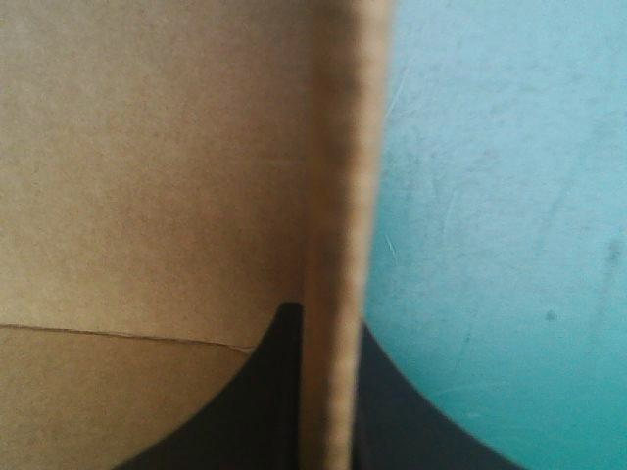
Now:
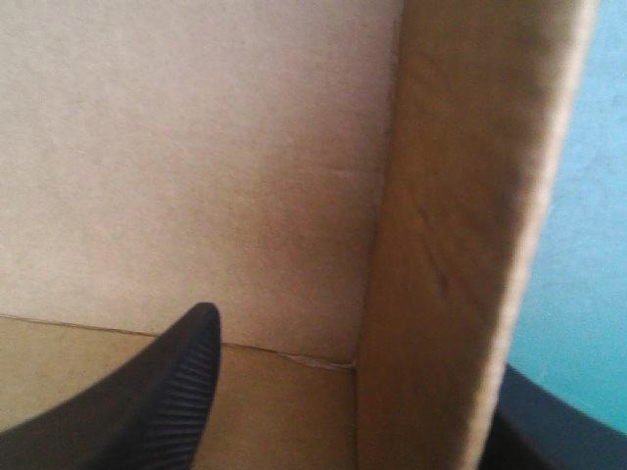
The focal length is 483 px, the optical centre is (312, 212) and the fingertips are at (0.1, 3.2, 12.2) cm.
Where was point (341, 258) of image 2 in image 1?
[284, 251]
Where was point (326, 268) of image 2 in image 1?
[270, 261]
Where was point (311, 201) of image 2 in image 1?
[246, 193]
